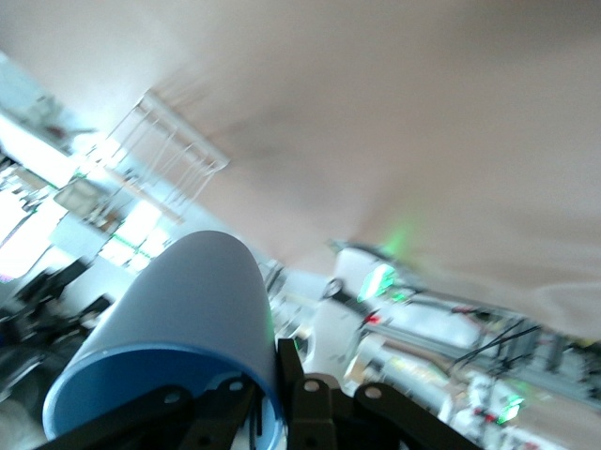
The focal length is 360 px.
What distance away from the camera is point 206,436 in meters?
0.088

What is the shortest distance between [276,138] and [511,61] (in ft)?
1.337

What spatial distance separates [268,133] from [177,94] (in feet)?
0.667

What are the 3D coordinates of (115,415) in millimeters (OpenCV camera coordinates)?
(-53, 54, 102)

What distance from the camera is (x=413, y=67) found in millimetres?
386

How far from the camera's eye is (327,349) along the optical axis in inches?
32.81

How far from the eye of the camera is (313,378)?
4.79 inches

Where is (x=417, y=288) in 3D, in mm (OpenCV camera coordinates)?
(300, 162, 950)

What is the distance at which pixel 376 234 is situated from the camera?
0.800m

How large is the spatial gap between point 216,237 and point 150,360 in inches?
2.65

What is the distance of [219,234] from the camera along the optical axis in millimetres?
193

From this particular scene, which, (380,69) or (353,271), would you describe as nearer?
(380,69)

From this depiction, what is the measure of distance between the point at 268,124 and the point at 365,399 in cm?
57.6

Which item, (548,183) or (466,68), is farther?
(548,183)

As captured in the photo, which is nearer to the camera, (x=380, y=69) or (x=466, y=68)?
(x=466, y=68)

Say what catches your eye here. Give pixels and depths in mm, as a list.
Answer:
- cup (179, 320): 118 mm

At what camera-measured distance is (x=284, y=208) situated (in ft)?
3.094

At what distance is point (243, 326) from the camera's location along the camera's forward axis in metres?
0.129
